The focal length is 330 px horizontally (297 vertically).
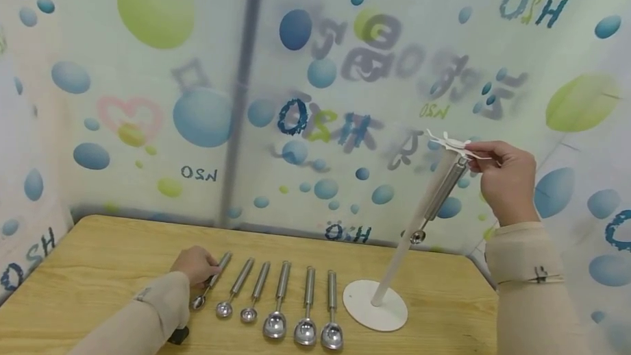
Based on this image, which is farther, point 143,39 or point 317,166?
point 317,166

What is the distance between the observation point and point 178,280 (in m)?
0.471

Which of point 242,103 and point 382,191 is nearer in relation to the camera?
point 242,103

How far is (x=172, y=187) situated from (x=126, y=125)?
168mm

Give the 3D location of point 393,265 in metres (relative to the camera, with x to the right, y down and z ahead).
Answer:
(0.146, 0.184, 0.604)

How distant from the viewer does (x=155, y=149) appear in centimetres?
67.5

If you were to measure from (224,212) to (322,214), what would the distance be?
242 millimetres

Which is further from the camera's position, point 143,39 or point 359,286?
point 359,286

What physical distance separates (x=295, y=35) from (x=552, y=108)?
1.796ft

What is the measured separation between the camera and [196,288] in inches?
23.25

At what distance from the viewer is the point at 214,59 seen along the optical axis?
0.600 meters

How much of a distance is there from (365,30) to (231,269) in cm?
57.7

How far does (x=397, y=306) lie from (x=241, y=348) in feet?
1.093

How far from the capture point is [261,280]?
2.121 feet

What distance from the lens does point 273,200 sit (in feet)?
2.562

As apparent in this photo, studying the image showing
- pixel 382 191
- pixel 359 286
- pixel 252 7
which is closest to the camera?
pixel 252 7

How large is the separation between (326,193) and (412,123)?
25.6 cm

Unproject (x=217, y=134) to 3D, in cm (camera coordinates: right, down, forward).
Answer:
(-20.1, -9.6, 66.4)

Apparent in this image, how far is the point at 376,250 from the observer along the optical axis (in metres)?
0.847

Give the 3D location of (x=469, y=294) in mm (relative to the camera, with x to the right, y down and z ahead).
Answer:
(361, 306, 760)

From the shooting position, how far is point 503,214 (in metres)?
0.432

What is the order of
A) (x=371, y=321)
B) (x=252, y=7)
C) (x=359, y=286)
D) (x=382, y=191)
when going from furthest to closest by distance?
(x=382, y=191) → (x=359, y=286) → (x=371, y=321) → (x=252, y=7)

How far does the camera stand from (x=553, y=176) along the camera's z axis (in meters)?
0.733
